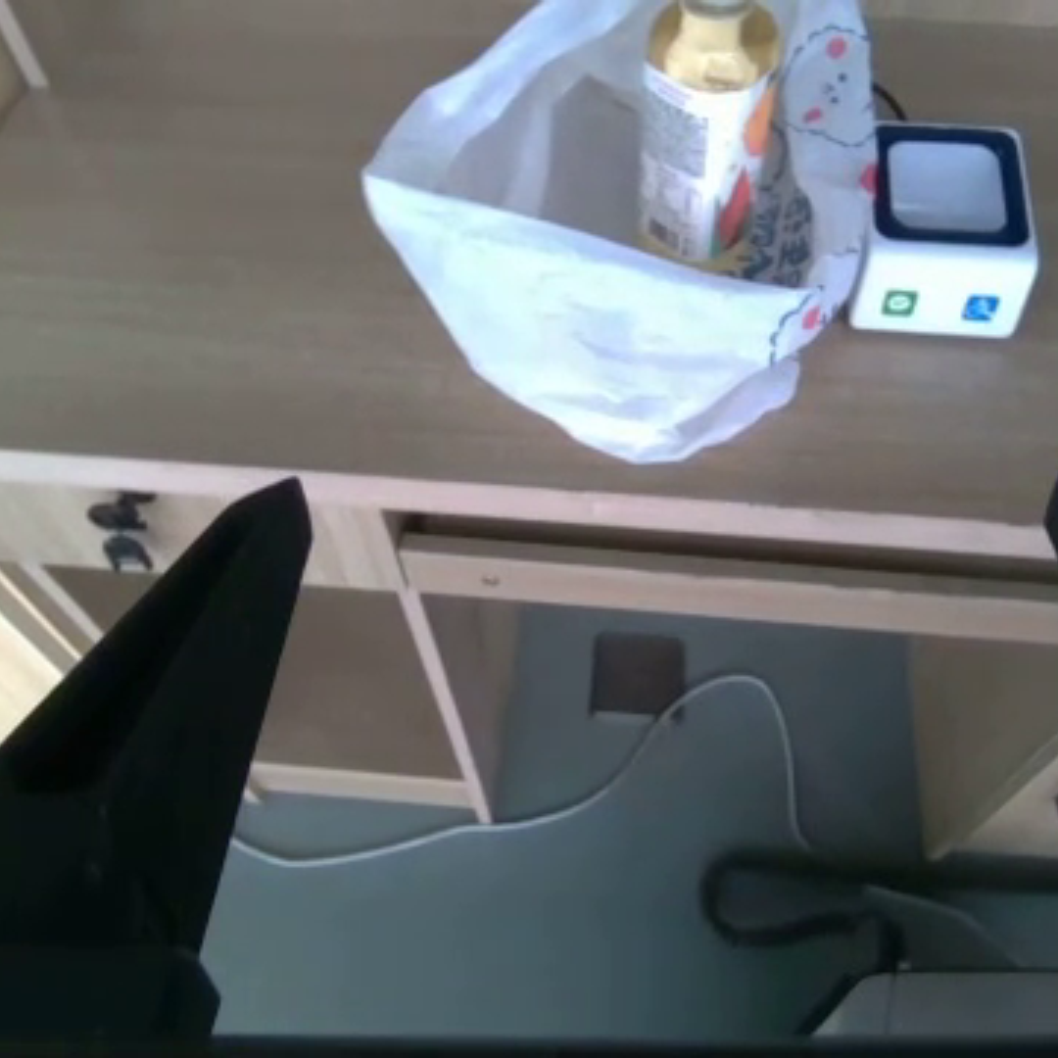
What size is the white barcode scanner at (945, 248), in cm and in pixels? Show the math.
Physical span ≈ 12.2 cm
Edge pixels: (940, 334), (954, 129)
Apparent span = √((954 − 940)² + (334 − 129)²) = 205 px
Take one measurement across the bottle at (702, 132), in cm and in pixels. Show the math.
Physical span ≈ 6.9 cm
Edge pixels: (643, 124), (769, 141)
Apparent span = √((769 − 643)² + (141 − 124)²) = 127 px
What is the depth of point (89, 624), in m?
0.779
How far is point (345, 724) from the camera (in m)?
1.070
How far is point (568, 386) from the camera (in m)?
0.480
